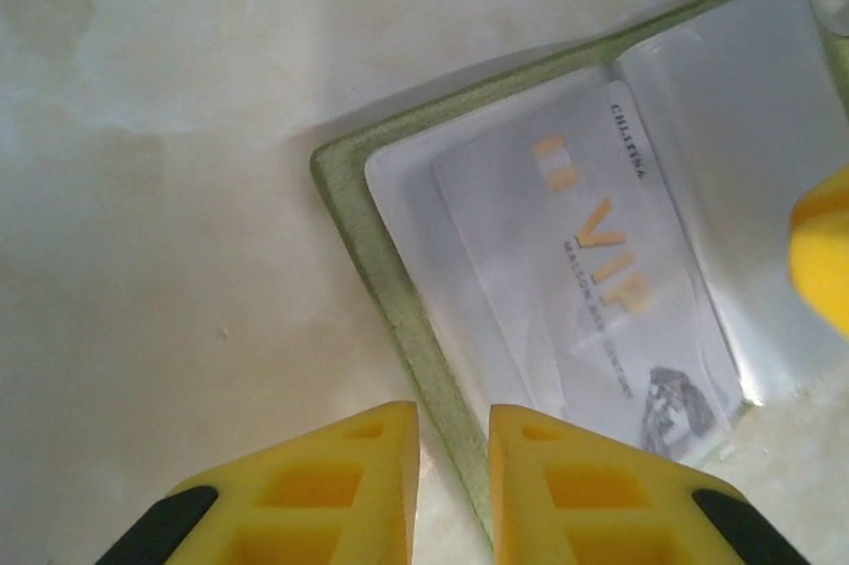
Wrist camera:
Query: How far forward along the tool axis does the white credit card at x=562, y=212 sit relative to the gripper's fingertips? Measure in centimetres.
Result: about 4.2 cm
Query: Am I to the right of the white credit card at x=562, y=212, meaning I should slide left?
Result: no
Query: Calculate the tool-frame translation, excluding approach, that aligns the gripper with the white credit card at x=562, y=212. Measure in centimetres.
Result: right by 2.3 cm, up by 2.1 cm
